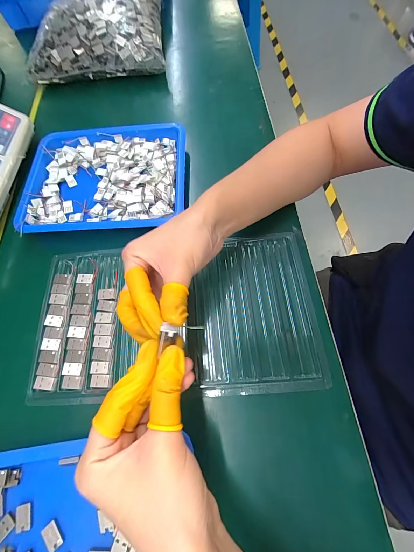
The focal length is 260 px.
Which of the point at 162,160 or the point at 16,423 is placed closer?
the point at 16,423

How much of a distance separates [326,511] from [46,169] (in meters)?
0.49

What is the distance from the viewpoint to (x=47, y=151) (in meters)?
0.35

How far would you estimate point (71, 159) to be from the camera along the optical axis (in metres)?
0.36

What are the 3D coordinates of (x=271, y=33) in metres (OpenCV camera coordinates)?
(0.444, -1.688, 1.745)

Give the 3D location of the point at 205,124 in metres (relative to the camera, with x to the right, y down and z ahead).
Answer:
(-0.003, -0.229, 0.382)

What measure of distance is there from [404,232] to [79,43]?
1174 millimetres

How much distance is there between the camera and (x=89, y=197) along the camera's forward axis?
1.127 ft

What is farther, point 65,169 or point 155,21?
point 155,21

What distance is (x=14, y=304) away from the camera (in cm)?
30.7

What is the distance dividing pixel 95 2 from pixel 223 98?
25.7 cm

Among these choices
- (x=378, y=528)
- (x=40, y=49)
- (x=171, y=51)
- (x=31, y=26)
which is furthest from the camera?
(x=31, y=26)

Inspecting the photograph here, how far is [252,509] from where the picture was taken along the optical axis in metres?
0.23

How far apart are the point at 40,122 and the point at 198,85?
11.87 inches

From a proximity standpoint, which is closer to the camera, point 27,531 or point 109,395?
point 109,395

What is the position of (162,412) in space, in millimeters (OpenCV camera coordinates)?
(-27, 80, 161)

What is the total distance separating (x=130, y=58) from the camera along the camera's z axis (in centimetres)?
40.1

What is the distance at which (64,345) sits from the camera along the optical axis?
0.907 feet

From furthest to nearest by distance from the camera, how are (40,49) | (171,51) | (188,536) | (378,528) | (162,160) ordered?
1. (171,51)
2. (40,49)
3. (162,160)
4. (378,528)
5. (188,536)

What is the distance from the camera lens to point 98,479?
15.1 centimetres

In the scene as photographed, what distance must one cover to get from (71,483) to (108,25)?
0.60 metres

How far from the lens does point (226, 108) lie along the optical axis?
39.6cm

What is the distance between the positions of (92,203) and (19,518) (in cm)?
31.8
